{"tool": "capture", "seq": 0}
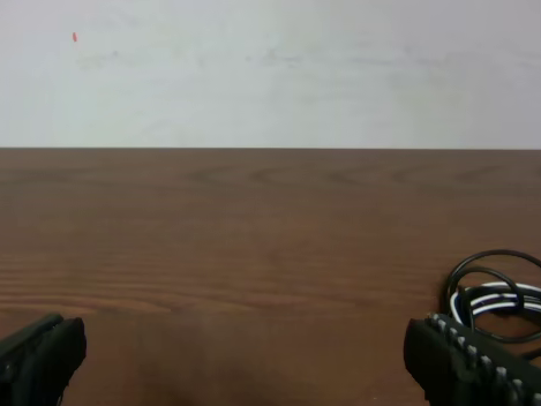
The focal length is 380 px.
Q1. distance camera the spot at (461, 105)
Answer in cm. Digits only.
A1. 62.6

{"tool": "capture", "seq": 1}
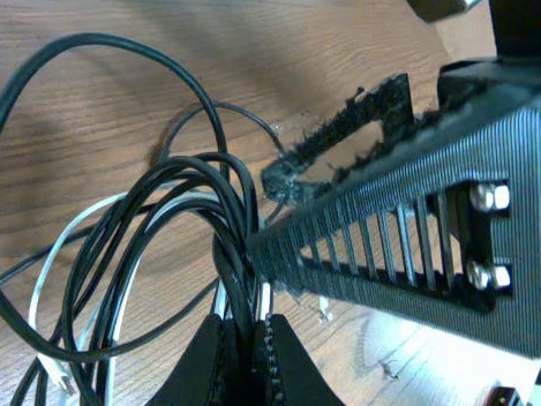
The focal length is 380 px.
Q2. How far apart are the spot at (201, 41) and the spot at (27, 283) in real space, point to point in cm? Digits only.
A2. 27.2

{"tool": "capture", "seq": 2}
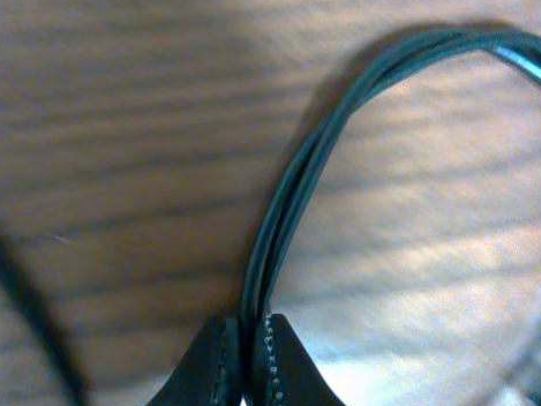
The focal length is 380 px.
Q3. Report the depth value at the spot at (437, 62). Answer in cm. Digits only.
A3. 11.0

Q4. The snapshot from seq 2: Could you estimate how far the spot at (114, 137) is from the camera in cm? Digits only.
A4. 8.8

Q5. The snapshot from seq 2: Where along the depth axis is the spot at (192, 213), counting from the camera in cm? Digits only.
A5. 9.4

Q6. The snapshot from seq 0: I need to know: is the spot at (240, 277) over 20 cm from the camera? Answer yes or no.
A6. Yes.

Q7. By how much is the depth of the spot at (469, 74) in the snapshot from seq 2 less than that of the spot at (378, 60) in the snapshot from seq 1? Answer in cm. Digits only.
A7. 47.2

